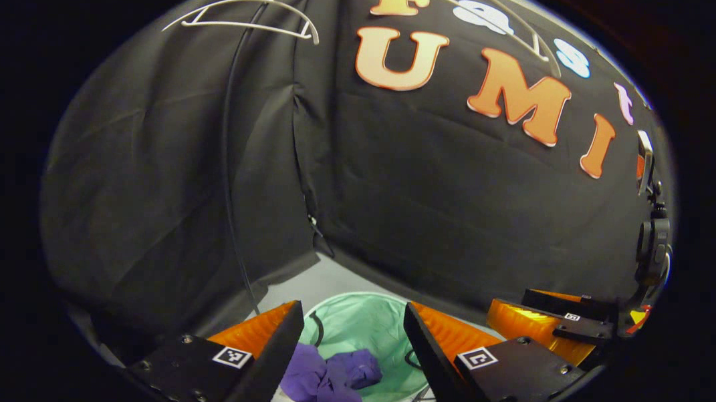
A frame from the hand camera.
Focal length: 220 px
What is the distance between the camera and point x=178, y=209? Measure in inches. Digits only.
17
I want to know how far point x=425, y=151 is from point x=517, y=272. Measure in inches. Digits only.
26
Point x=425, y=151 closer than point x=321, y=113?
yes
Where along the depth axis is point x=513, y=91, counting from the camera? Measure in inches. Digits only.
17
